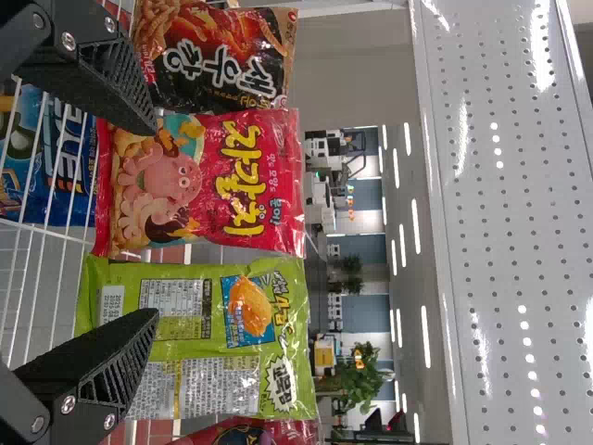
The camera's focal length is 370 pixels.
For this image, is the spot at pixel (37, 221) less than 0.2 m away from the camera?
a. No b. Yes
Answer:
a
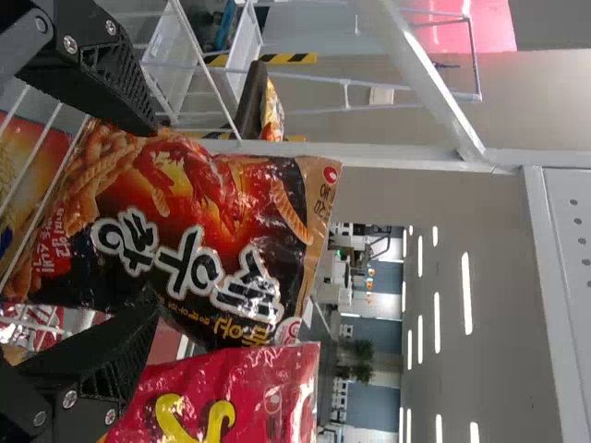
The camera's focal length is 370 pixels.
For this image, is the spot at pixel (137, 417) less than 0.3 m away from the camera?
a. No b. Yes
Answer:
b
